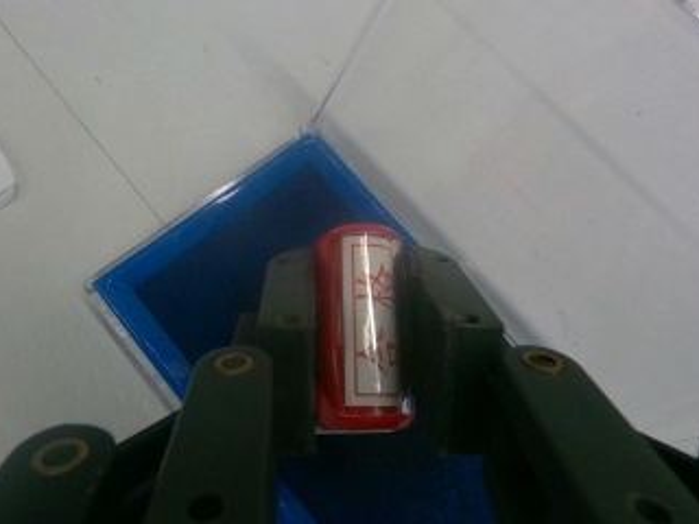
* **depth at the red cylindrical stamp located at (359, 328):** 8.8 centimetres
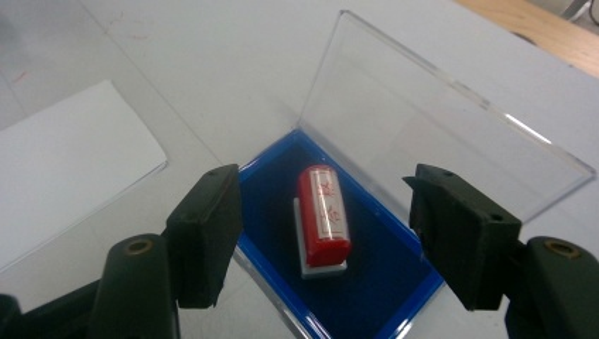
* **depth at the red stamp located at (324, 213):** 13.4 centimetres
